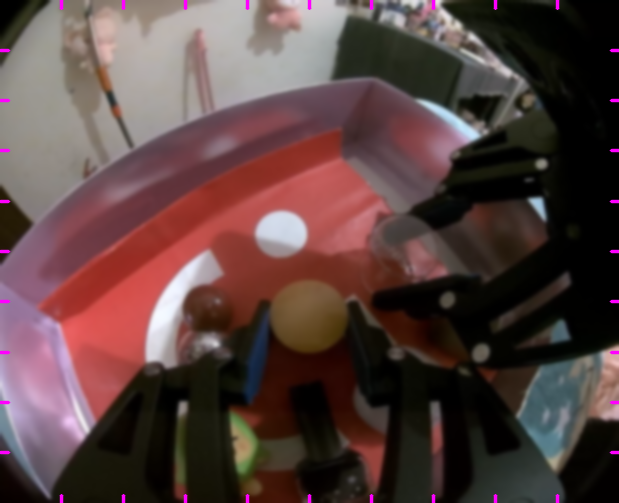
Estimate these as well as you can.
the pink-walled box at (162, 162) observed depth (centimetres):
10.5
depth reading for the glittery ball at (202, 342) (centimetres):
9.2
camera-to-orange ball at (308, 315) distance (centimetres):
10.9
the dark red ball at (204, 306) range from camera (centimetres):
10.2
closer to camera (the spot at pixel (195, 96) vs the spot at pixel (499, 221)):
spot at pixel (499, 221)
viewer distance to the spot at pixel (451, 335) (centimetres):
10.7
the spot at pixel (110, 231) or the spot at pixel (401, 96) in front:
spot at pixel (110, 231)
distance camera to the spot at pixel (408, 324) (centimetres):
12.7
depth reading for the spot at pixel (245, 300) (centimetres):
12.9
